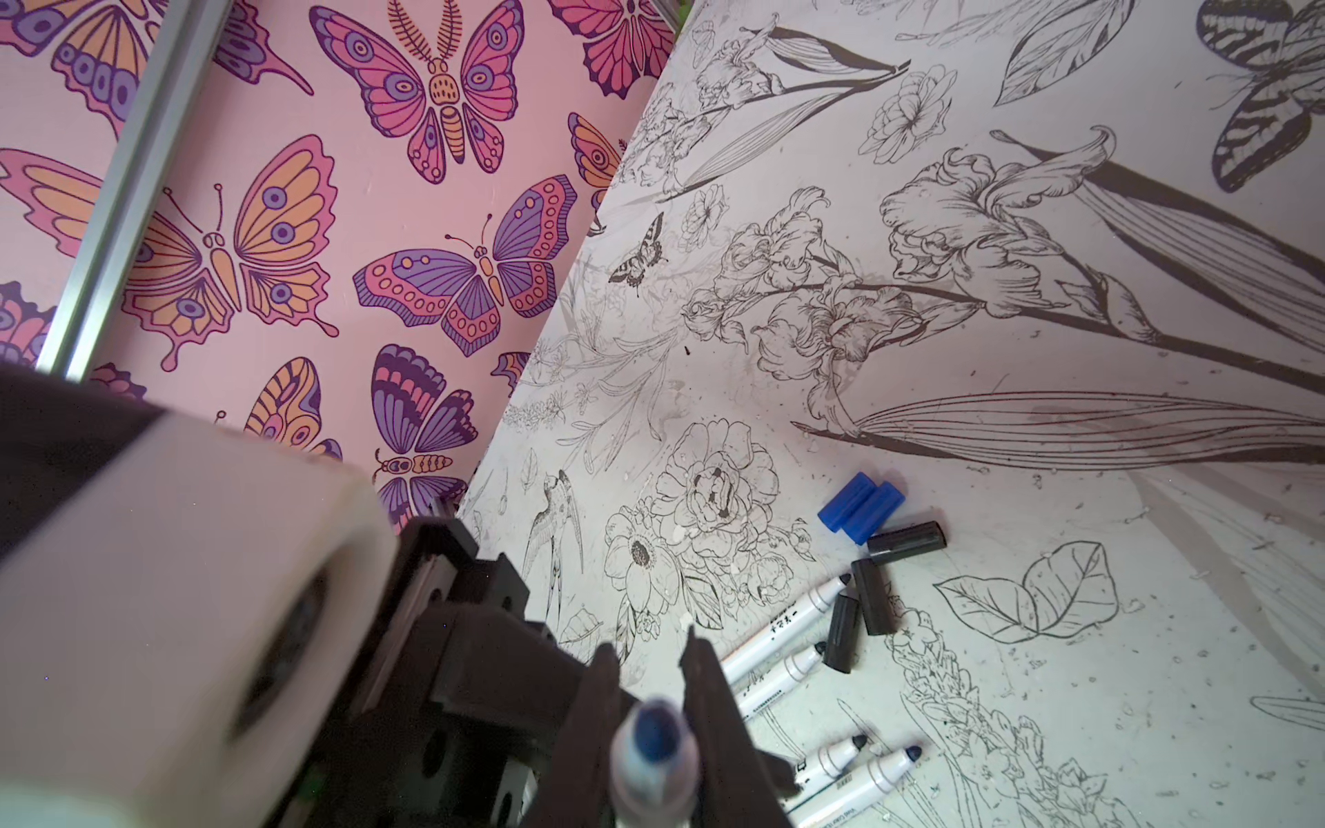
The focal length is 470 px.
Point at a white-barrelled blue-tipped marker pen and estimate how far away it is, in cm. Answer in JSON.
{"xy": [655, 751], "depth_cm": 6.6}
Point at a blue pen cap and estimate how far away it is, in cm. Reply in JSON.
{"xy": [858, 490], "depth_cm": 25.9}
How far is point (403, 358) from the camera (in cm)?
60.4
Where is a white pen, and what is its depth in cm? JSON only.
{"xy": [802, 613], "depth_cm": 25.9}
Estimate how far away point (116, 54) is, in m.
0.399
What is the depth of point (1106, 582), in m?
0.189
